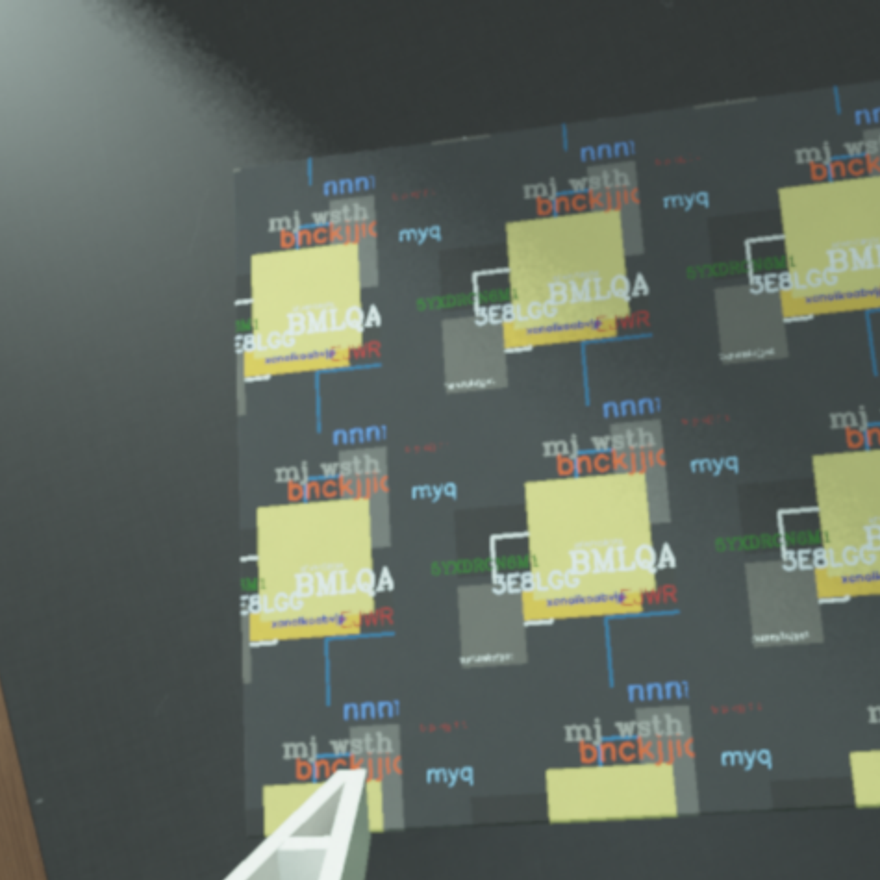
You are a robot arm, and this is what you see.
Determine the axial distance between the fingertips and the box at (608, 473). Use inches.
Approx. 6.1 in.
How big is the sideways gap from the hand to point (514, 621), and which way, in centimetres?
It's 1.5 cm to the left.
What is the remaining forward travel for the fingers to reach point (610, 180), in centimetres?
About 19.8 cm along the axis.
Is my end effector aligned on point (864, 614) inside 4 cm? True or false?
false
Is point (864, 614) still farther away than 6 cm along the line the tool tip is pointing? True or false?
true
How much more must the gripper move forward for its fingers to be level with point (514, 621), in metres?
Approx. 0.140 m.
